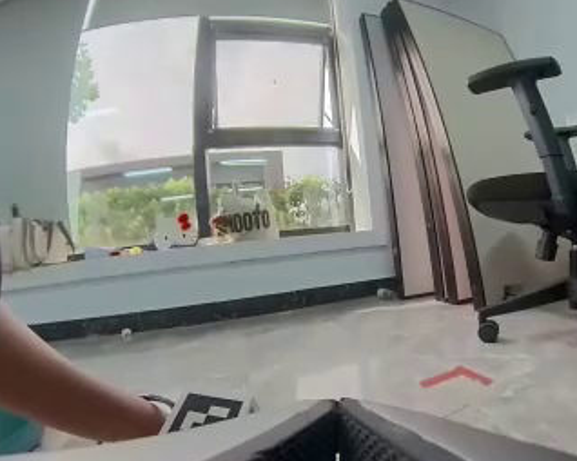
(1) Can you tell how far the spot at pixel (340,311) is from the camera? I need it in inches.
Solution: approximately 51.4 inches
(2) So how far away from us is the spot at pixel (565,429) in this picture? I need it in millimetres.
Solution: approximately 234 millimetres
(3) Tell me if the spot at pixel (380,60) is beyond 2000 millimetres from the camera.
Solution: no
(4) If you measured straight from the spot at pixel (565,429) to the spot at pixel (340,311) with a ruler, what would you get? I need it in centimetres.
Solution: approximately 109.2 centimetres
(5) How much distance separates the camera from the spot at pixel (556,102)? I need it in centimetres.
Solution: approximately 121.1 centimetres
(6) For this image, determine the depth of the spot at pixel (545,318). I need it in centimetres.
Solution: approximately 68.7 centimetres
